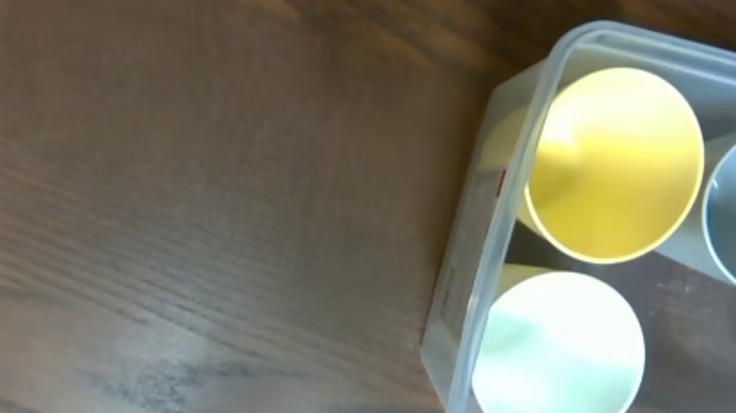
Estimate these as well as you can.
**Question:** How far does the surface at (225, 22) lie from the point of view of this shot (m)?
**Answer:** 0.299 meters

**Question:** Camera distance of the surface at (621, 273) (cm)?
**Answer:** 34.2 centimeters

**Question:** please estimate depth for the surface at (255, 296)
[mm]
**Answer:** 313 millimeters

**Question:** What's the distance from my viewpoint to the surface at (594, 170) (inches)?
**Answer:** 11.7 inches

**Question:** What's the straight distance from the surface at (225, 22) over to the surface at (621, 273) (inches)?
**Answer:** 10.2 inches

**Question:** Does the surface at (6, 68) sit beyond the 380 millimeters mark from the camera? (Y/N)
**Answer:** N

